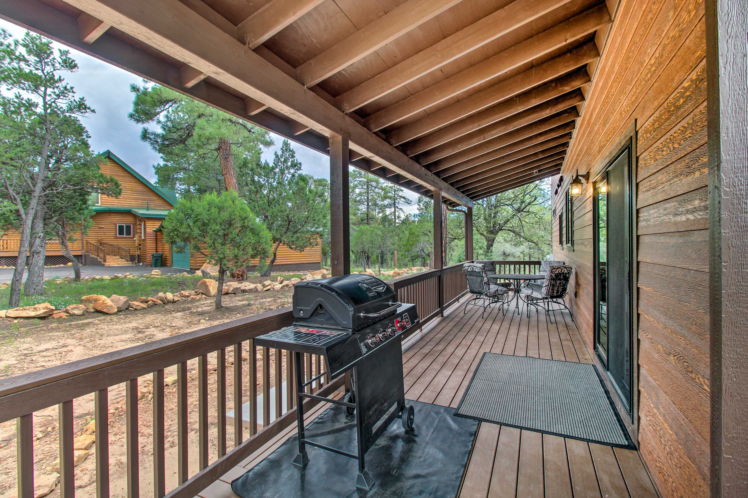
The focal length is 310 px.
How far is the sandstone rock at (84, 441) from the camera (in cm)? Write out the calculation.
Opposite edges: (73, 441), (94, 441)
Physical size ≈ 19.7 cm
Size in the image = 94 − 73 = 21 px
Depth = focal length × physical size ÷ size in the image = 310 × 19.7 ÷ 21 = 290.8 cm
